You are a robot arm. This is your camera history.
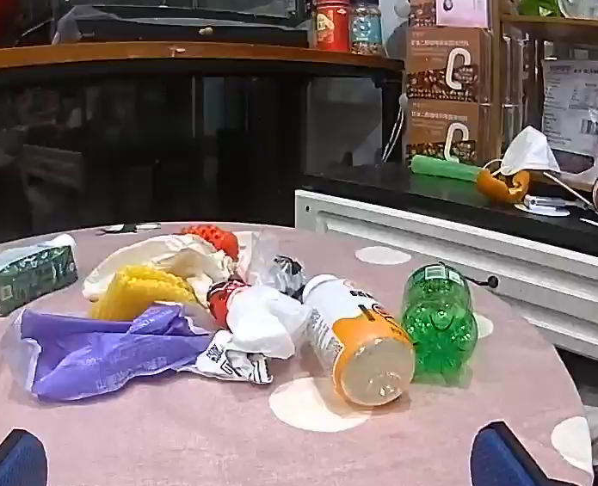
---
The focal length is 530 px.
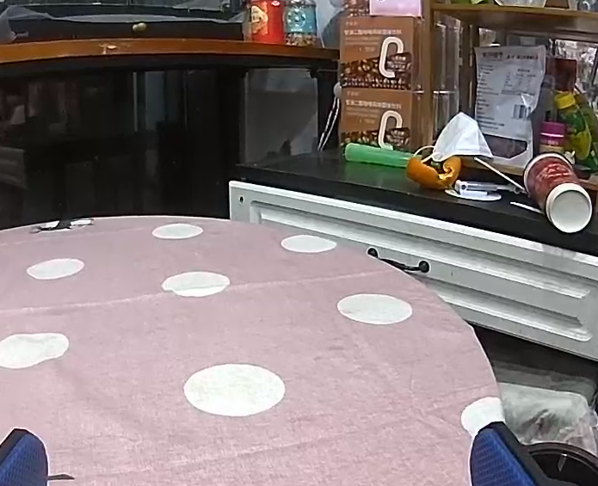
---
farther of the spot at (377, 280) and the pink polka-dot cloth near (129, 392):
The spot at (377, 280).
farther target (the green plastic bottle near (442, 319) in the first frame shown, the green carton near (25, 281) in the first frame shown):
The green carton.
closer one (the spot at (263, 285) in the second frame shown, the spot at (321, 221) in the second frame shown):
The spot at (263, 285) in the second frame shown.
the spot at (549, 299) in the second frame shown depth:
694mm.
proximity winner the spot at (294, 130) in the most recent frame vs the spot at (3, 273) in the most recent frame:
The spot at (3, 273) in the most recent frame.
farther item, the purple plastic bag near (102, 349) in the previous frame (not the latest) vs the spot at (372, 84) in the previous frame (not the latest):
The spot at (372, 84) in the previous frame (not the latest).
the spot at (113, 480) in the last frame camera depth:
261mm.
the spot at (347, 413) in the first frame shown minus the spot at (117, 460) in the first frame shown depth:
60mm.
